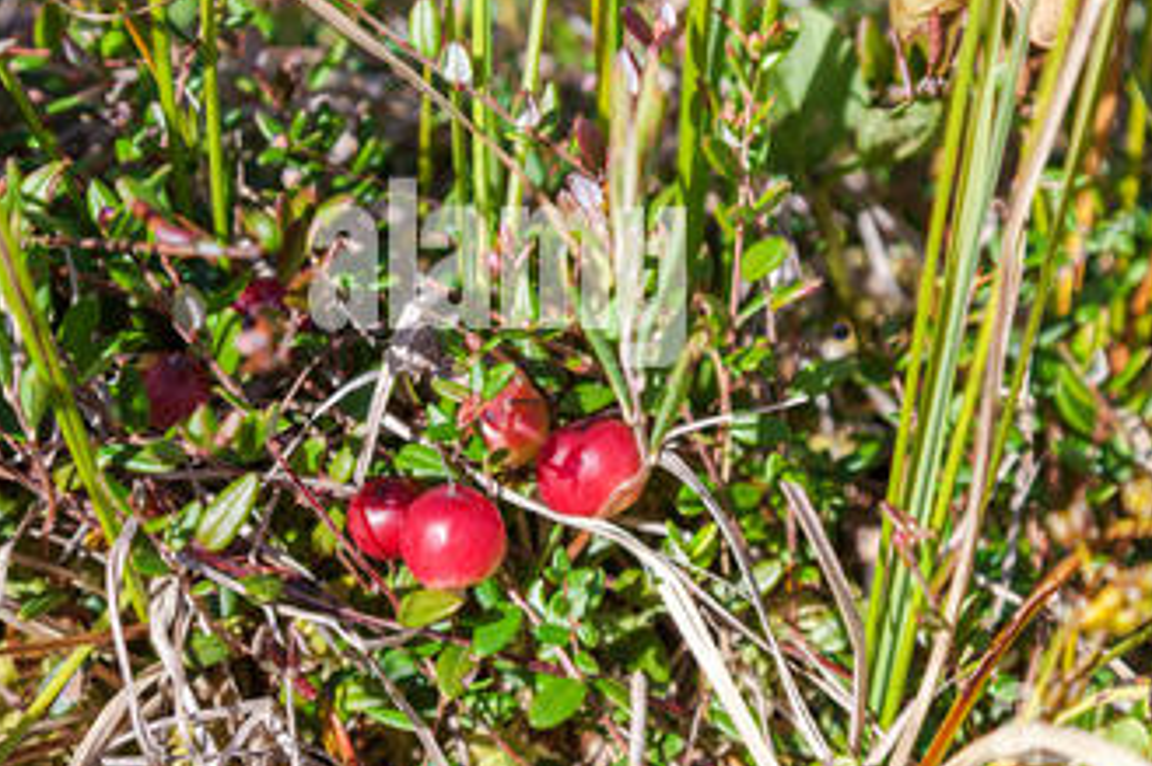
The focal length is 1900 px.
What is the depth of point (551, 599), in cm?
25.5
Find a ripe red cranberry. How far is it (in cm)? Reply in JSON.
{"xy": [590, 470], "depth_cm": 24.5}
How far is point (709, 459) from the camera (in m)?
0.262
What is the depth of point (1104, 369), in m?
0.287
